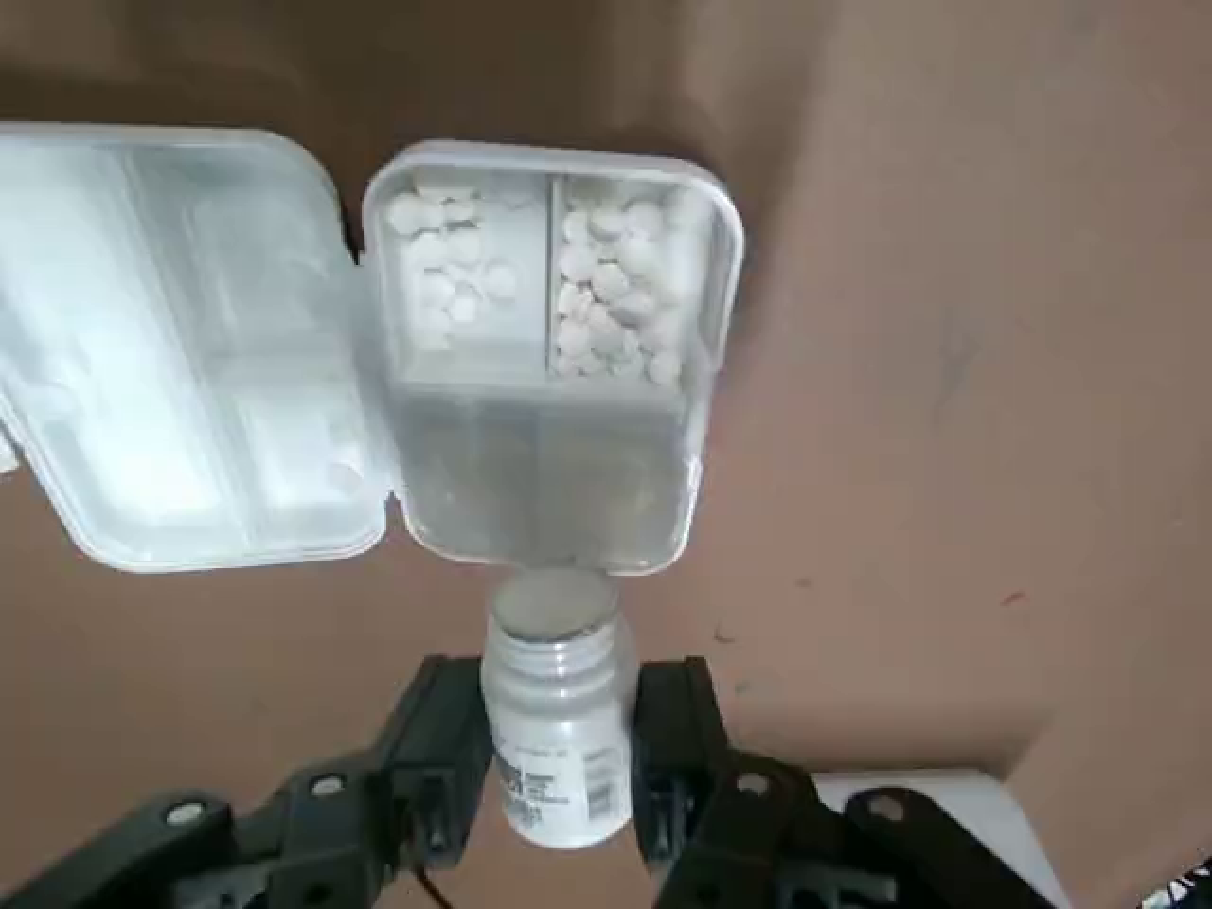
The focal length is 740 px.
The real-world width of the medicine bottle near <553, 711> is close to 2.6 cm.
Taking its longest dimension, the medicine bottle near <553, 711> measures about 5.3 cm.
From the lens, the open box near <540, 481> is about 18.4 cm away.
